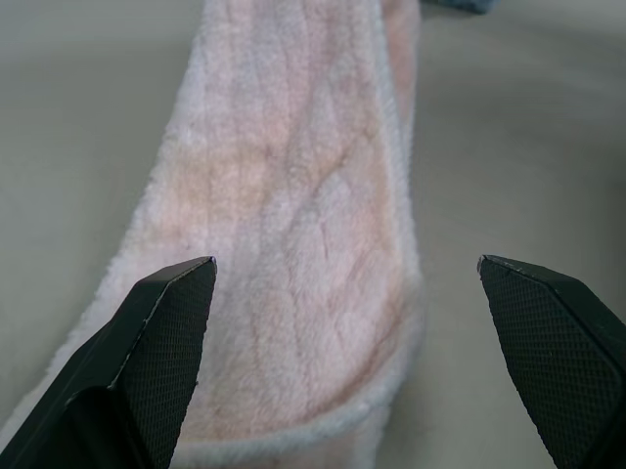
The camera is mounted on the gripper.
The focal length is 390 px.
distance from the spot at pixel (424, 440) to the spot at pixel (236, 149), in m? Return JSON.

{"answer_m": 0.130}

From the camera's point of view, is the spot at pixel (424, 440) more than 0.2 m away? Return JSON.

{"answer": false}

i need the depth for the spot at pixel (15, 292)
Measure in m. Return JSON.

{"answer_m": 0.150}

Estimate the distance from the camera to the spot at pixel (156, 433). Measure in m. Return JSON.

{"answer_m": 0.066}

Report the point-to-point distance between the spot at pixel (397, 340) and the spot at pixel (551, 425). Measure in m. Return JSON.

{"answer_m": 0.055}

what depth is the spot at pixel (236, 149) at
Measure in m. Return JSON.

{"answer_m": 0.167}

